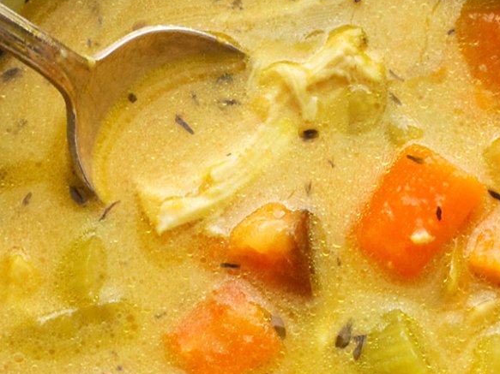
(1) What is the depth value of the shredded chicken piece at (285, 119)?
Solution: ~440 millimetres
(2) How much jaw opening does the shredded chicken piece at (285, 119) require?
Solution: ~14 millimetres
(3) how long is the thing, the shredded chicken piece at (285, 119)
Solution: ~45 millimetres
